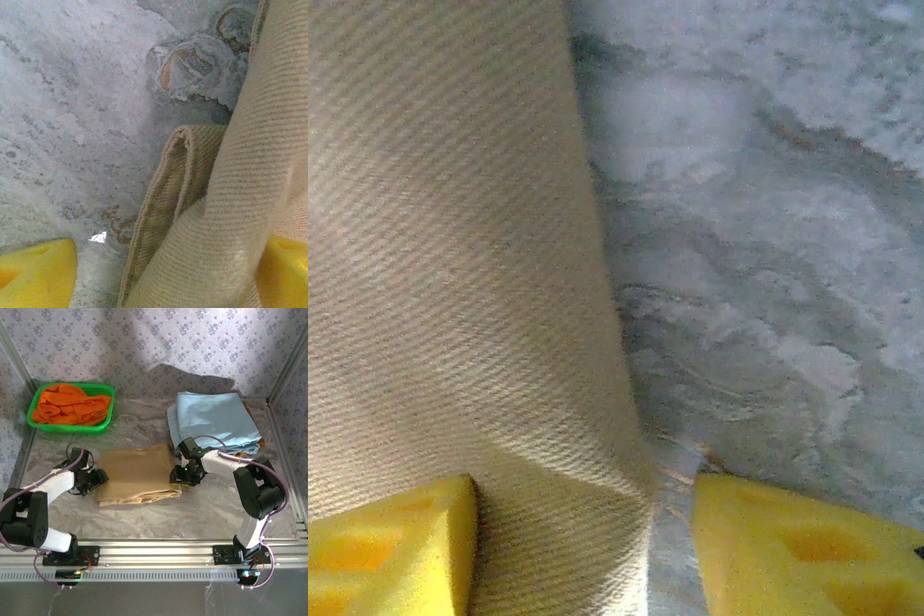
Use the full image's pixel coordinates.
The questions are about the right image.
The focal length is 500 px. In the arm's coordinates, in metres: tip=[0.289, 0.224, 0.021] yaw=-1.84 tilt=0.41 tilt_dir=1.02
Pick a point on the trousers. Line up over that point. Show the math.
Trousers: pixel (386, 257)
Going straight down, the gripper lands at: (587, 498)
Error right in the image ≈ -0.033 m
Error up in the image ≈ 0.046 m
Image right, in the arm's axes = (cos(yaw), sin(yaw)) = (cos(-1.84), sin(-1.84)) = (-0.266, -0.964)
Image up, in the arm's axes = (-sin(yaw), cos(yaw)) = (0.964, -0.266)
Move = error right · image right + error up · image up = -0.033 · (-0.266, -0.964) + 0.046 · (0.964, -0.266) = (0.053, 0.020) m
Target = tip + move = (0.289, 0.224) + (0.053, 0.020) = (0.342, 0.244) m
Length of the move = √(0.053² + 0.020²) = 0.057 m
Already lined up (within 0.02 m)? 0.057 ≥ 0.02, so no
